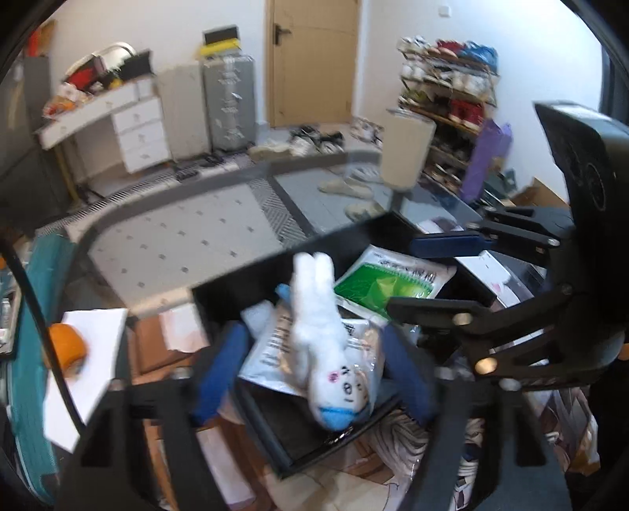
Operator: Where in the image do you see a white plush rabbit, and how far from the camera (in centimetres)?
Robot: (320,334), 12.1 cm
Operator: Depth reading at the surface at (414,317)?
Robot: roughly 12.2 cm
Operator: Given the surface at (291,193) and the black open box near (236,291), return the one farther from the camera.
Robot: the surface at (291,193)
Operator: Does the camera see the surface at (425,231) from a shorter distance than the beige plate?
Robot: can't see any beige plate
